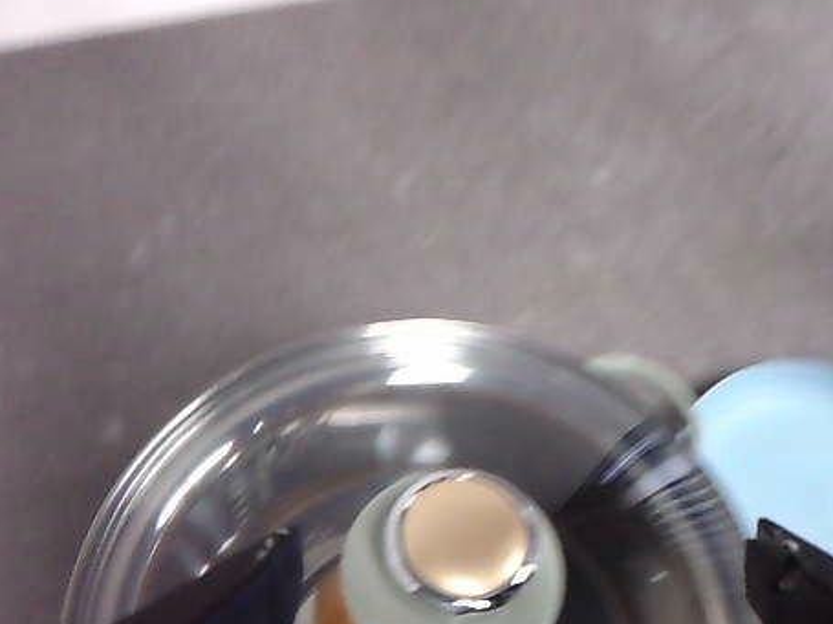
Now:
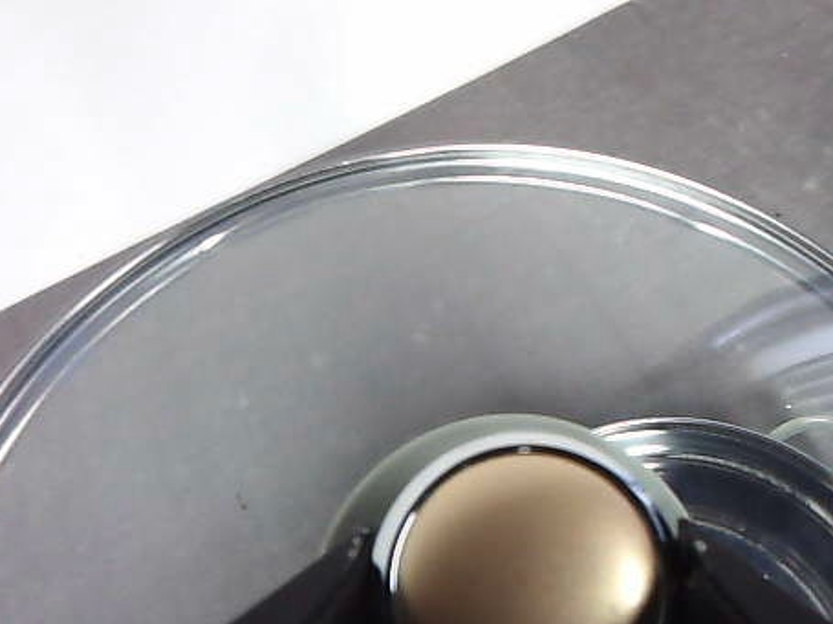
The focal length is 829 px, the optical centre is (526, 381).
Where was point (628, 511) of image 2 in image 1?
moved
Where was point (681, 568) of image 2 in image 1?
on the gripper
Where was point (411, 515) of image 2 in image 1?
moved
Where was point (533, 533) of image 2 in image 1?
moved
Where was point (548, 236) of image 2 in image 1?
[311, 180]
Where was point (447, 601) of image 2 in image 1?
moved
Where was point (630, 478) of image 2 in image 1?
moved
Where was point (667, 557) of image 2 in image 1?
on the gripper
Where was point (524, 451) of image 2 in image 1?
moved
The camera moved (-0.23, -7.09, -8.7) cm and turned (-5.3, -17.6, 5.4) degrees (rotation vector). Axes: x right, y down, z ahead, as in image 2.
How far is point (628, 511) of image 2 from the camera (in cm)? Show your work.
In image 1: it moved, so can't triangulate
Depth by eye ≈ 11.3 cm
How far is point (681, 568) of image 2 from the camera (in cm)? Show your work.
In image 1: it moves with the camera, so can't triangulate
Depth by eye ≈ 11.6 cm
